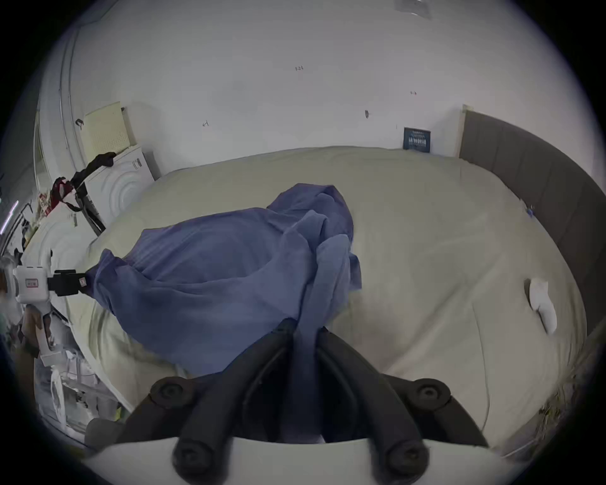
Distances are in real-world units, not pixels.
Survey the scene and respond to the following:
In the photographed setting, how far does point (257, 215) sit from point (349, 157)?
0.555m

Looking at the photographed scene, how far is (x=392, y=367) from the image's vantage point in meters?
0.165

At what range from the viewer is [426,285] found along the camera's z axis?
235 millimetres

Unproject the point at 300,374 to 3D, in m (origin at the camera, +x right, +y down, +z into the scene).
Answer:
(-0.002, 0.071, 0.080)

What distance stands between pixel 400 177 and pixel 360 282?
0.437 m

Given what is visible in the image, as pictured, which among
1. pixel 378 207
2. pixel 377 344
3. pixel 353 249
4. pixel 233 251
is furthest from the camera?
pixel 378 207

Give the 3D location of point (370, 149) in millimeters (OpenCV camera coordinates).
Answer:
(344, -482, 803)

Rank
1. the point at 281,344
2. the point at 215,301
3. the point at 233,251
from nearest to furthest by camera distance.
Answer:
the point at 281,344
the point at 215,301
the point at 233,251

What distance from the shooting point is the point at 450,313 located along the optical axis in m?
0.193

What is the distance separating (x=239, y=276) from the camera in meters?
0.249

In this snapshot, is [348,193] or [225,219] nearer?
[225,219]

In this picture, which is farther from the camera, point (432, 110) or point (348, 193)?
point (432, 110)

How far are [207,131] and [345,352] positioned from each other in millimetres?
1338

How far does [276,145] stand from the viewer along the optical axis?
3.211 ft

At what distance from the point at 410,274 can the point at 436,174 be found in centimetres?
51.4

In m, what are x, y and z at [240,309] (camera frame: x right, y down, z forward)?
(-0.079, 0.085, 0.207)

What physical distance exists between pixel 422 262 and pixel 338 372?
285 mm

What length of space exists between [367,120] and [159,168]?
1641 mm

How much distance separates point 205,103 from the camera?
0.798m

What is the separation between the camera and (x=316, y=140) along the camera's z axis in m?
0.931

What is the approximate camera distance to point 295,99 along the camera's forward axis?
782mm

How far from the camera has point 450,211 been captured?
349 mm

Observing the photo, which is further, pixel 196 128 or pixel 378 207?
pixel 196 128
